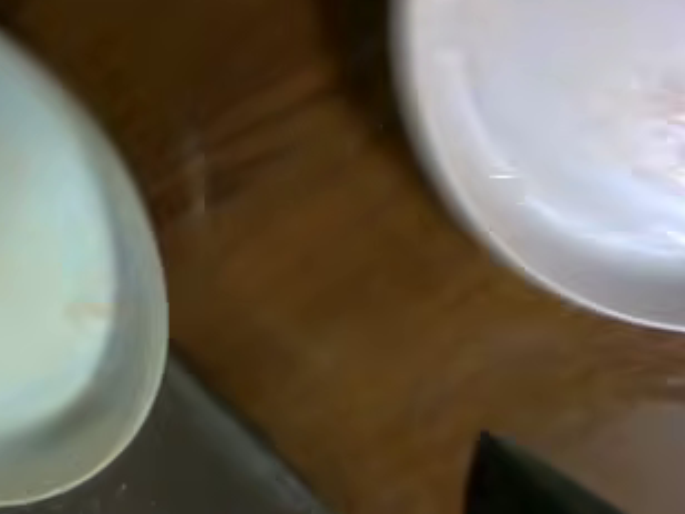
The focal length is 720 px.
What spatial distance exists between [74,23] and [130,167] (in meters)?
0.05

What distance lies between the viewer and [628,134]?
226mm

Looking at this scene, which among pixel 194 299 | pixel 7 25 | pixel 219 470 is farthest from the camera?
pixel 219 470

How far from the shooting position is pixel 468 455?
27.3 cm

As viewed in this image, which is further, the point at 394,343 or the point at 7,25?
the point at 394,343

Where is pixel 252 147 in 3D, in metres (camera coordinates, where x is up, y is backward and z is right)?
(0.034, -0.223, -0.028)

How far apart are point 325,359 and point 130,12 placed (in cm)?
13.2

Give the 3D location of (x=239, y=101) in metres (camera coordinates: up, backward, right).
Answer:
(0.048, -0.217, -0.032)

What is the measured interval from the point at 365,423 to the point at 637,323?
0.09 metres

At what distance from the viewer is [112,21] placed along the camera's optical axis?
0.20 metres

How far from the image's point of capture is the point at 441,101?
21.8cm

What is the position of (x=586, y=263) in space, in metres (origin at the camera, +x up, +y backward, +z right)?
(-0.001, -0.238, 0.072)

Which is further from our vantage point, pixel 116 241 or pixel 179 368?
pixel 179 368

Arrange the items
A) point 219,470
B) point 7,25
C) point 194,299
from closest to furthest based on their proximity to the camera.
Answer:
point 7,25 < point 194,299 < point 219,470

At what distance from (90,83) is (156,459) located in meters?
0.14

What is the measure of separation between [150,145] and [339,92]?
0.06 meters

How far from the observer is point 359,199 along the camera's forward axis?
0.760ft

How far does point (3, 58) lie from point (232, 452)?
0.525ft

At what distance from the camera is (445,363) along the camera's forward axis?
25.7 cm

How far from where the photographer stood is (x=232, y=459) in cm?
26.9

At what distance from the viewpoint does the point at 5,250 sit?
22.9 cm

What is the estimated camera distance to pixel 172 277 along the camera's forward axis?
0.24m

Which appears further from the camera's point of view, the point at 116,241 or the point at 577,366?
the point at 577,366
